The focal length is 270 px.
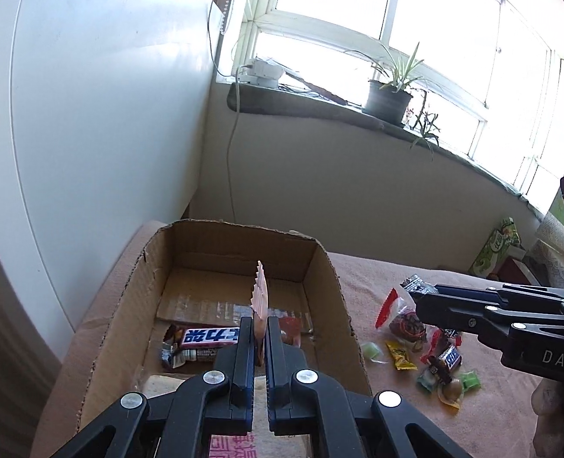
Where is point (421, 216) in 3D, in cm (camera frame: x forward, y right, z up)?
(84.3, 48.7, 5.4)

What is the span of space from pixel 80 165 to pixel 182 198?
0.423 m

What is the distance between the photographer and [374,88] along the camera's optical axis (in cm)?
70.0

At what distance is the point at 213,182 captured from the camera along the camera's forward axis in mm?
748

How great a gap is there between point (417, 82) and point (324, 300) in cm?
161.5

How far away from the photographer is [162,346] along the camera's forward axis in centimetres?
19.6

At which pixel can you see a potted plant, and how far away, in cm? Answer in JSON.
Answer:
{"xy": [390, 98], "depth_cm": 67.9}

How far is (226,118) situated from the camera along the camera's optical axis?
66.3 cm

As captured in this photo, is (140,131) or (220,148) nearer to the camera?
(140,131)

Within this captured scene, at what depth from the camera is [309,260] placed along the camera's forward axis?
0.294m

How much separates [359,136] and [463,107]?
4.323ft

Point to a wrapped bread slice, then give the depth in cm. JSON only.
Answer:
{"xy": [247, 453], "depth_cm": 11.0}

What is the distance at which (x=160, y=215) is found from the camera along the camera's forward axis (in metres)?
0.452

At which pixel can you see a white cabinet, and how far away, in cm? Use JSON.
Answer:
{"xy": [91, 120], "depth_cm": 17.5}

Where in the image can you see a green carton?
(494, 245)

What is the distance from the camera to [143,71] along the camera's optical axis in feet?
0.805

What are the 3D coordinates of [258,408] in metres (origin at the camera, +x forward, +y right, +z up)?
(0.141, -0.013, -0.113)

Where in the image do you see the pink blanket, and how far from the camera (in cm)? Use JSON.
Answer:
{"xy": [432, 424], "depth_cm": 5.1}

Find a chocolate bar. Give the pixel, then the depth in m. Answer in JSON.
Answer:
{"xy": [204, 340], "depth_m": 0.194}

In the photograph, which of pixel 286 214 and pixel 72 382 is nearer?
pixel 72 382

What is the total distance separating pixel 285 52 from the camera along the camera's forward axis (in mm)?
1198

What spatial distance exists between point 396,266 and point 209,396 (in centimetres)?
39.8
